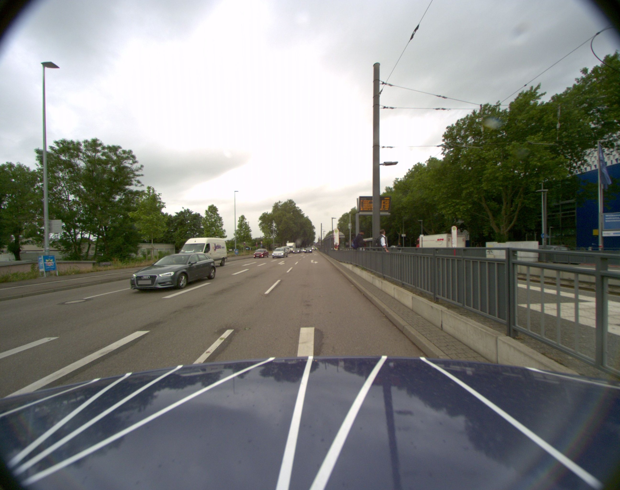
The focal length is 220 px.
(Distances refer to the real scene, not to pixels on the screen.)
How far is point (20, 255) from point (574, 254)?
57684 millimetres

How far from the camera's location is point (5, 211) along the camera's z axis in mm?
24408

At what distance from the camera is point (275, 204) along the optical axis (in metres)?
74.9

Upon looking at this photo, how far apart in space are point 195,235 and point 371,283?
76652 millimetres

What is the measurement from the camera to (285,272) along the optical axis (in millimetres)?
14113

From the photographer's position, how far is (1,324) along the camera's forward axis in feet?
17.5

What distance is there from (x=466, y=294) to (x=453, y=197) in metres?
38.7

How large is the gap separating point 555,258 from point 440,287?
52.9ft

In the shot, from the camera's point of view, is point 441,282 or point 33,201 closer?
point 441,282

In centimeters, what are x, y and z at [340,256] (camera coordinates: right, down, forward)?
(231, 71, 1684)

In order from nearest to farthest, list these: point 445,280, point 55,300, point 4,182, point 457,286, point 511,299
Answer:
point 511,299 < point 457,286 < point 445,280 < point 55,300 < point 4,182

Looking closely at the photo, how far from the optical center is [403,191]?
5064 centimetres

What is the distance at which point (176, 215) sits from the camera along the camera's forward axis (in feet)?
237

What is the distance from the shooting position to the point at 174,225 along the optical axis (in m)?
72.0

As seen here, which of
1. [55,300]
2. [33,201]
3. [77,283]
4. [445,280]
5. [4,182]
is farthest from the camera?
[4,182]

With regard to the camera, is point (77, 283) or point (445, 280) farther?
point (77, 283)

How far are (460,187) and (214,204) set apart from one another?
36664 mm

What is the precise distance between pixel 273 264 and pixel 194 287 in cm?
1081

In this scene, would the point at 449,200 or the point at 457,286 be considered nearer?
the point at 457,286

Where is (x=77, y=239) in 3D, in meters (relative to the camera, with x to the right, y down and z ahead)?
(-30.74, -1.08, 28.60)

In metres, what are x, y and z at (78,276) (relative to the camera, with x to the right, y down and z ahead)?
(-14.39, 1.79, 13.44)

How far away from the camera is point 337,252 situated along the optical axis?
1946 centimetres

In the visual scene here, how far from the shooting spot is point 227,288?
9.05 metres
